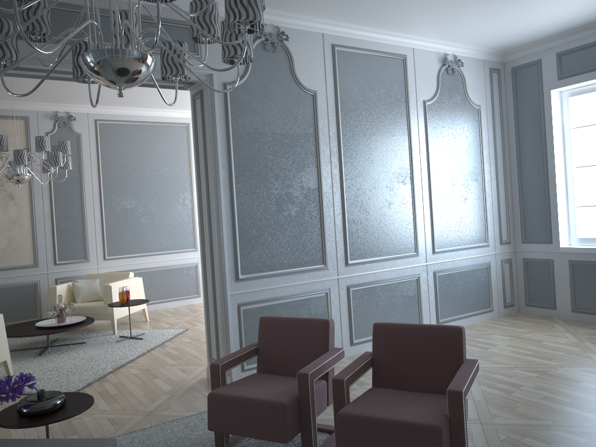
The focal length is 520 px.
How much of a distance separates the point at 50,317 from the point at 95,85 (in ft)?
8.65

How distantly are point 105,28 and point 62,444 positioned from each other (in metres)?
2.46

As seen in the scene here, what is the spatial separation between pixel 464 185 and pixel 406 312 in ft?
4.64

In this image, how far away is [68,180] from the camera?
6.52m

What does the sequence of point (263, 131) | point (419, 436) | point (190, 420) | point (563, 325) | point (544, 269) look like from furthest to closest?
1. point (544, 269)
2. point (563, 325)
3. point (263, 131)
4. point (190, 420)
5. point (419, 436)

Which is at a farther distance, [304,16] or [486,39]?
[486,39]

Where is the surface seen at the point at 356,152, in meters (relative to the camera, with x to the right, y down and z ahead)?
(0.49, -0.53, 4.37)

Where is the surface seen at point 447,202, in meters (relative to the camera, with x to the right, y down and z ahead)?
(1.44, -0.11, 4.95)

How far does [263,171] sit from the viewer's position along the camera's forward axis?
153 inches

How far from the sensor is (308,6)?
3.86 metres

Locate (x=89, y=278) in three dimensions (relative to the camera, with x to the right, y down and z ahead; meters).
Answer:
(-2.54, 0.78, 6.31)

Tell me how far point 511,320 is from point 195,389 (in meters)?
3.23

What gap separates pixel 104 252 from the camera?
6721mm

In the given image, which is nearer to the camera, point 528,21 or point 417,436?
point 417,436

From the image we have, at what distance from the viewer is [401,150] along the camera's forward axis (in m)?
4.65

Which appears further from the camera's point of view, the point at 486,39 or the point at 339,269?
the point at 486,39

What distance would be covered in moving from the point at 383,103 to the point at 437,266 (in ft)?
5.25

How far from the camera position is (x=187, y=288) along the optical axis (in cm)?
731

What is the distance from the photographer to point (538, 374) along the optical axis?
3.54 m

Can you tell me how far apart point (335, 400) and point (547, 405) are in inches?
58.6

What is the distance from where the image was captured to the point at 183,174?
734 cm

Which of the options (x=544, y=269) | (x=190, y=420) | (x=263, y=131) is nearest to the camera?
(x=190, y=420)

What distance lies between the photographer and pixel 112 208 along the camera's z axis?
679cm
